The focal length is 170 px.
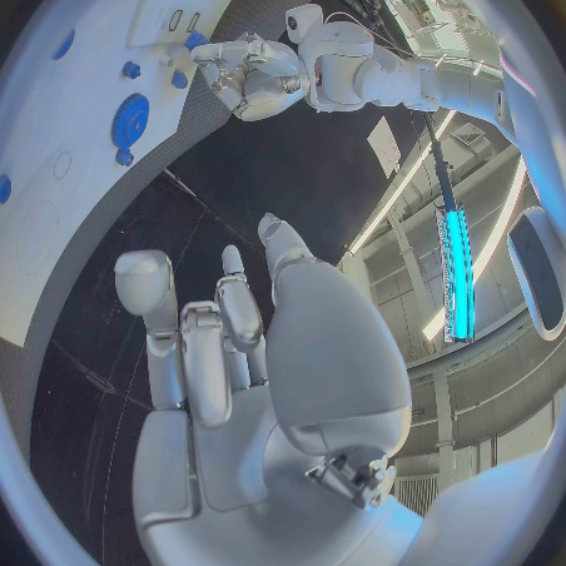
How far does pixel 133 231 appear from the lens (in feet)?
1.864

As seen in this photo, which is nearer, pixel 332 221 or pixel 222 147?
pixel 222 147

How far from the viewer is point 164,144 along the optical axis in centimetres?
24.4

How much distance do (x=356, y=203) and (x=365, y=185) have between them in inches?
4.66

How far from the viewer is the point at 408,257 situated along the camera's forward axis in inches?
77.01

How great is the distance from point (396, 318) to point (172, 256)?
2.710 metres

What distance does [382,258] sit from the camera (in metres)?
2.740

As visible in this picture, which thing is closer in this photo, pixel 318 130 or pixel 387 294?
pixel 318 130

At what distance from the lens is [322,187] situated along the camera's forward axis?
3.199 feet

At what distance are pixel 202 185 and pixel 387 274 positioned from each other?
2.829m

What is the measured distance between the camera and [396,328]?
2108 millimetres

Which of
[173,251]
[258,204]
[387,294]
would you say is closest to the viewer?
[173,251]

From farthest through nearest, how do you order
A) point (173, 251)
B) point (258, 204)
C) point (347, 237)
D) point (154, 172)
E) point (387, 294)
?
point (387, 294) > point (347, 237) > point (258, 204) > point (173, 251) > point (154, 172)

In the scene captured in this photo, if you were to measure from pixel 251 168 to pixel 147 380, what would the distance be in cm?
98.8

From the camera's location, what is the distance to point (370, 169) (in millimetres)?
955

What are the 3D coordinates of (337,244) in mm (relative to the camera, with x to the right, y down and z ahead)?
(402, -226, 1193)

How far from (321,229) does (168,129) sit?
1.012 m

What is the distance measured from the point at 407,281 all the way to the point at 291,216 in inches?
86.33

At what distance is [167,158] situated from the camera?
29.0cm

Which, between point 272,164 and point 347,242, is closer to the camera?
point 272,164

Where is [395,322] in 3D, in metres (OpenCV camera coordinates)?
(1.664, 0.467, 2.156)

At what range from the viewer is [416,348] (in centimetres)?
174.8

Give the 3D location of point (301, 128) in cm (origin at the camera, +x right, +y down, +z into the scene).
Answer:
(10.4, -69.3, 79.0)
